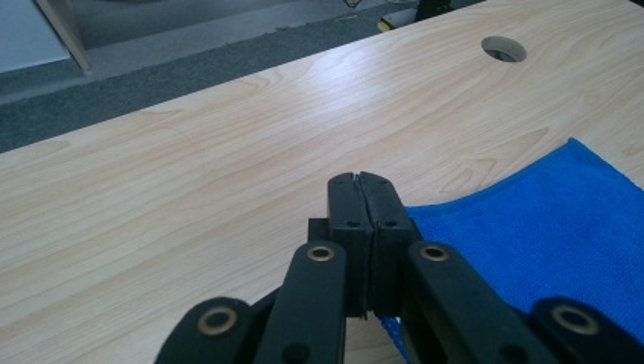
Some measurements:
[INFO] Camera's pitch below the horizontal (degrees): 55
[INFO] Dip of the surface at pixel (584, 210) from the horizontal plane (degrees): 1
